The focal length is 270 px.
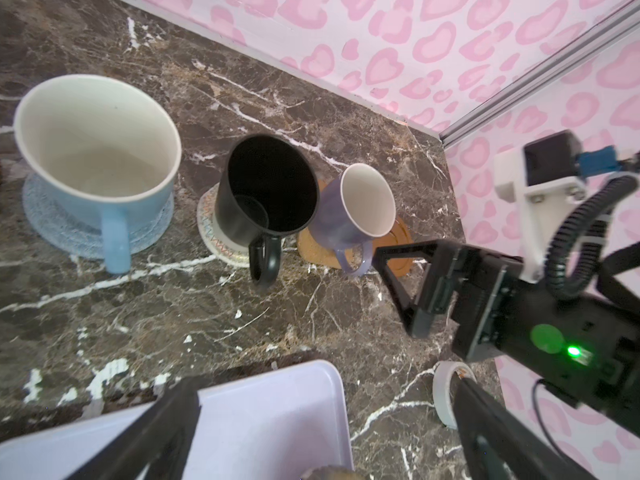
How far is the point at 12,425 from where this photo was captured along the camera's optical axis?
0.192 metres

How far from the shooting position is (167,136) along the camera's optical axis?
0.206m

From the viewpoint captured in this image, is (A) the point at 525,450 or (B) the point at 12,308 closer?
(A) the point at 525,450

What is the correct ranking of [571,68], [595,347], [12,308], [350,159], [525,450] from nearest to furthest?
[525,450], [595,347], [12,308], [350,159], [571,68]

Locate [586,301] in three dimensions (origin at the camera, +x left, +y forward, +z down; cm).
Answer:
(-14.9, 14.8, 3.2)

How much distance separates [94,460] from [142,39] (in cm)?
40.4

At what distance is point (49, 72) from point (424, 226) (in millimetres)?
549

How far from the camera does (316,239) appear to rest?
0.361m

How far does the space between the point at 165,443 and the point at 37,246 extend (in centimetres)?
24.6

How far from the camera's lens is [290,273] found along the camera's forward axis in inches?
13.46

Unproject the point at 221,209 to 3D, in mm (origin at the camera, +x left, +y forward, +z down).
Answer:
(87, 240, -25)

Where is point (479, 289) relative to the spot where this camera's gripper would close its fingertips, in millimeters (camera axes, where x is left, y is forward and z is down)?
(-97, 69, -22)

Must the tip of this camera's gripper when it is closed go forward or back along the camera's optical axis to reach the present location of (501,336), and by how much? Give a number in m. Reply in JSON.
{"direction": "forward", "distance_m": 0.079}

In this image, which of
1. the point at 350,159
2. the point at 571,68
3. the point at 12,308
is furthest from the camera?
the point at 571,68

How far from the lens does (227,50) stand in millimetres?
382

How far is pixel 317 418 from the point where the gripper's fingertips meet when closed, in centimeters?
25.5

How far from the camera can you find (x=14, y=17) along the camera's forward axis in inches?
10.16

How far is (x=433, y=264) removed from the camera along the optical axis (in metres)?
0.170

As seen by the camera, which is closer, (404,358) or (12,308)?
(12,308)

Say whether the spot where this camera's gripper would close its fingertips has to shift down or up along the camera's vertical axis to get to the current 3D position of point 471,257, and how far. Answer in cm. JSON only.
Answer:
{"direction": "up", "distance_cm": 4.1}

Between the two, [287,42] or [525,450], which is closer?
[525,450]

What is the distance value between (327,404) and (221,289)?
0.581 feet

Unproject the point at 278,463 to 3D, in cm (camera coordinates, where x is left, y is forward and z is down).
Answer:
(4.2, 27.4, 21.3)

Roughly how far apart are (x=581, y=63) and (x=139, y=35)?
731mm

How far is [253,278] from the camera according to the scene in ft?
0.842

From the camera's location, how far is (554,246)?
14.3 cm

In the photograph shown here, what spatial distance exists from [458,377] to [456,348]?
0.361 metres
